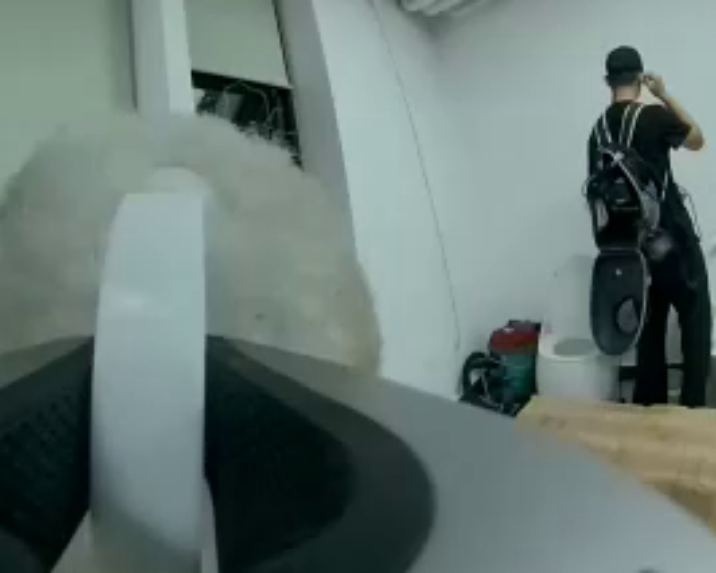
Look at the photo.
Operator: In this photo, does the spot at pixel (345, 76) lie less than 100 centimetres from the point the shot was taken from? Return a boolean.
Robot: false
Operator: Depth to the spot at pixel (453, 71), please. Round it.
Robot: 282 centimetres
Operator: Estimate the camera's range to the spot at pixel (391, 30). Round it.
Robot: 225 centimetres
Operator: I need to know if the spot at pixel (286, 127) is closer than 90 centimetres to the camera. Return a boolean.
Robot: false
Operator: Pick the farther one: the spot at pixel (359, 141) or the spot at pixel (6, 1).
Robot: the spot at pixel (359, 141)
